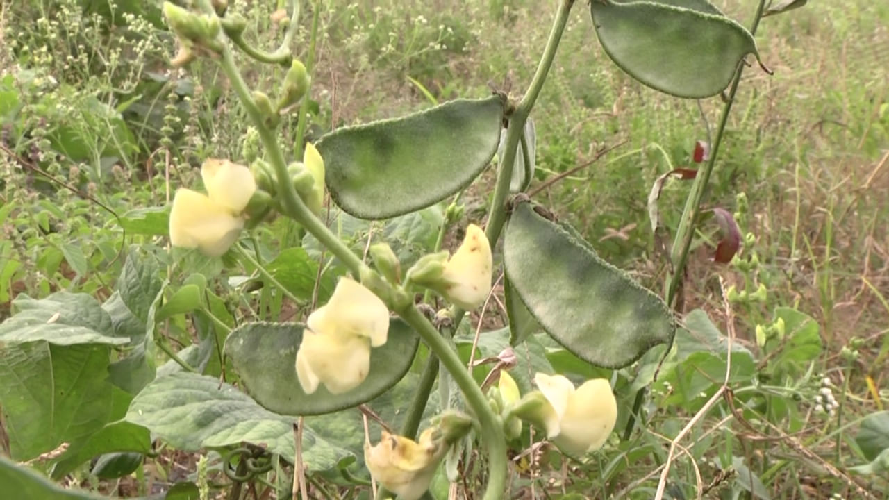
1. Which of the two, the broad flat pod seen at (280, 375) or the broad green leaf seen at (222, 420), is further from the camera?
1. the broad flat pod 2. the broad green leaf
2
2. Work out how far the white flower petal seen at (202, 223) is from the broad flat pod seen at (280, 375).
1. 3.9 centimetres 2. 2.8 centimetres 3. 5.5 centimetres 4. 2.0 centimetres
3
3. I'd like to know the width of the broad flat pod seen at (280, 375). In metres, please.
0.023 metres
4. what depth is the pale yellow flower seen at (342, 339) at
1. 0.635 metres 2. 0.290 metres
2
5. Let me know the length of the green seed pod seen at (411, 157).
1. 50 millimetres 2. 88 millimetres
1
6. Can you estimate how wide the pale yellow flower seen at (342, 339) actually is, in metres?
0.017 metres
